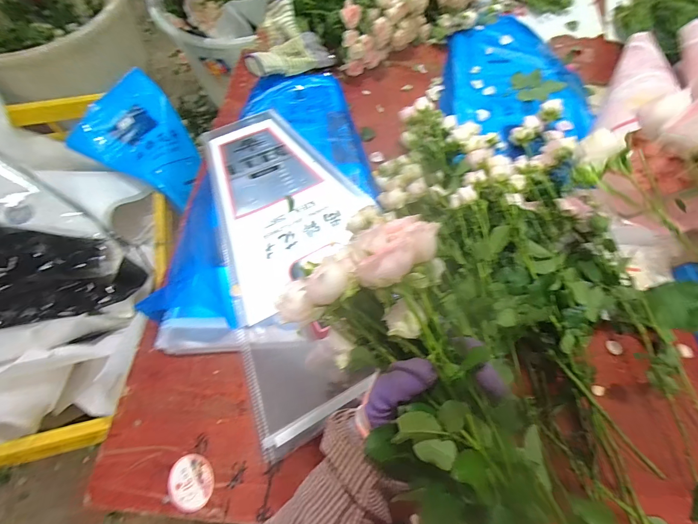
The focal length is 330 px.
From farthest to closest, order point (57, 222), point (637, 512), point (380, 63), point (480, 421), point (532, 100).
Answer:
point (57, 222) > point (380, 63) > point (532, 100) > point (637, 512) > point (480, 421)

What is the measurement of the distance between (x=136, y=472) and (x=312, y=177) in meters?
0.54

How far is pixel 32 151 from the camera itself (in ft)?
3.73

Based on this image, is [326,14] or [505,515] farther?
[326,14]

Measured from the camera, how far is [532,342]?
20.85 inches

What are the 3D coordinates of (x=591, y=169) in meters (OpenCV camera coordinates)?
(0.219, -0.083, 0.297)

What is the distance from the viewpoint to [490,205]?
1.850 feet

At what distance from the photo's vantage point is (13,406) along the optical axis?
30.75 inches

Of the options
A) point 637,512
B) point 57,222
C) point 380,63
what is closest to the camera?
point 637,512

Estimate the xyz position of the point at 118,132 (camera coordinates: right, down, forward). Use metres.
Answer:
(-0.736, -0.413, 1.049)

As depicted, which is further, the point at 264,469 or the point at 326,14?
the point at 326,14

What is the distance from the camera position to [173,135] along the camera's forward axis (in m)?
1.04

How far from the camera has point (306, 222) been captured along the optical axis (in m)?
0.59

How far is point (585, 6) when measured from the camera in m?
0.91

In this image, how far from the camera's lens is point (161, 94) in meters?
1.07

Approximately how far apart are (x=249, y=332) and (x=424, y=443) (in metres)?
0.33

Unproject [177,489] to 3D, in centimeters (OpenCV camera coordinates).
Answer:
(-23.3, 31.0, 44.9)

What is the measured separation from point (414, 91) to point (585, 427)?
0.72m

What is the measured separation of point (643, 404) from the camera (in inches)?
20.18

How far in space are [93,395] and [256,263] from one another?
505mm

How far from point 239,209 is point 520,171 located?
502 millimetres

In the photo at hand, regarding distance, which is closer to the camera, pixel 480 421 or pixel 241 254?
pixel 480 421

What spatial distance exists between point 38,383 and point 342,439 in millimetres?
910
